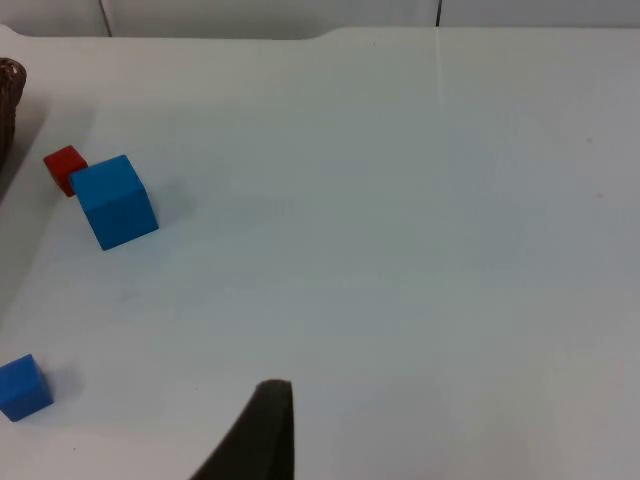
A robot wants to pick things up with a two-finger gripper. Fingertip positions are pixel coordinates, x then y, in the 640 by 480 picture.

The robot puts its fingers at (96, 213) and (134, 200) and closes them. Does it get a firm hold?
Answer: No

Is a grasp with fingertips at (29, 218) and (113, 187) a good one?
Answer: No

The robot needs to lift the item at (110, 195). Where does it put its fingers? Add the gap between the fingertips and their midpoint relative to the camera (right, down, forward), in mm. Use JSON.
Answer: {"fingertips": [[73, 222], [156, 191]], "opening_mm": 71, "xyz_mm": [-171, -42, 515]}

